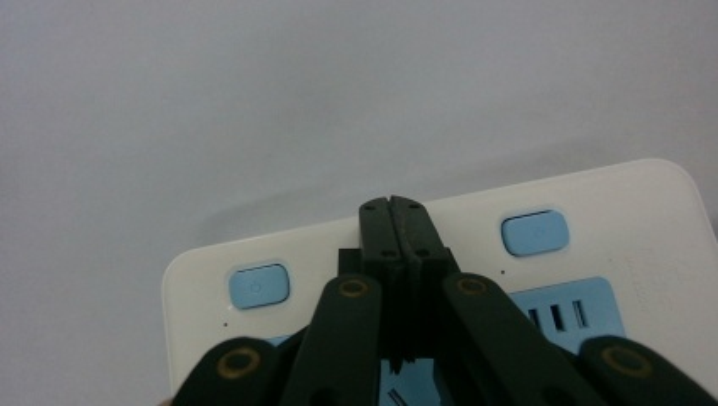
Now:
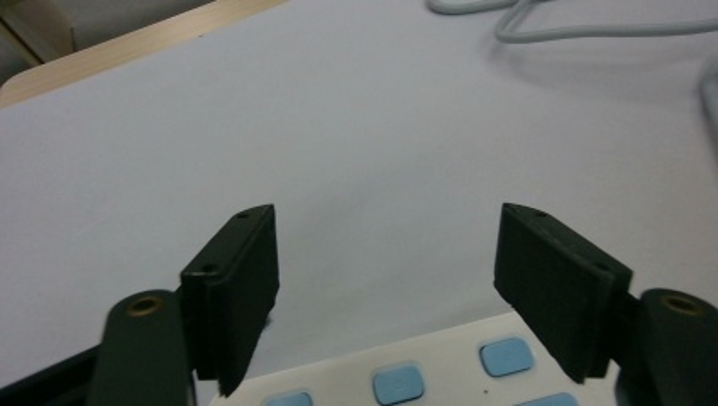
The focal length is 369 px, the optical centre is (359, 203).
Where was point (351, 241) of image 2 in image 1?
[343, 72]
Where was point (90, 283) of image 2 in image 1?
[6, 117]
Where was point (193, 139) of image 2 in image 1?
out of view
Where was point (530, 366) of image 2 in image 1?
[563, 244]
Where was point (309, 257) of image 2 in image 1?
[286, 93]
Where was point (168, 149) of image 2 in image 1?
out of view
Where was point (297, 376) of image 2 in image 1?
[269, 244]
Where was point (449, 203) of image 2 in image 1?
[480, 24]
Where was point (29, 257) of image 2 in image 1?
out of view
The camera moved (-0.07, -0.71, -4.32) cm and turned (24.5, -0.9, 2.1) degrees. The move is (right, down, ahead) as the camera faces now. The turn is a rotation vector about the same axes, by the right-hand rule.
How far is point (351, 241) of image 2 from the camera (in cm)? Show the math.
Same point in image 1: (343, 72)
Lens distortion: small
Without the rotation = (343, 72) rotated by (-24.5, 0.9, -2.1) degrees = (348, 236)
Parallax in y = 236 − 241 = -5 px, too small to triangulate
Estimated depth ≈ 20.5 cm
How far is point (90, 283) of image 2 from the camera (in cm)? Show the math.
Same point in image 1: (6, 117)
Lens distortion: small
Without the rotation = (6, 117) rotated by (-24.5, 0.9, -2.1) degrees = (17, 290)
Parallax in x = 17 − 90 = -73 px
Pixels from centre = 17 − 359 = -342 px
Depth = (focal length × move right − pixels from centre × move ahead) / parallax = (369 × (-0.07) − (-342) × (-4.32)) / (-73) = (-25.83 − 1477.44) / (-73) = -1503.27 / (-73) = 20.6 cm
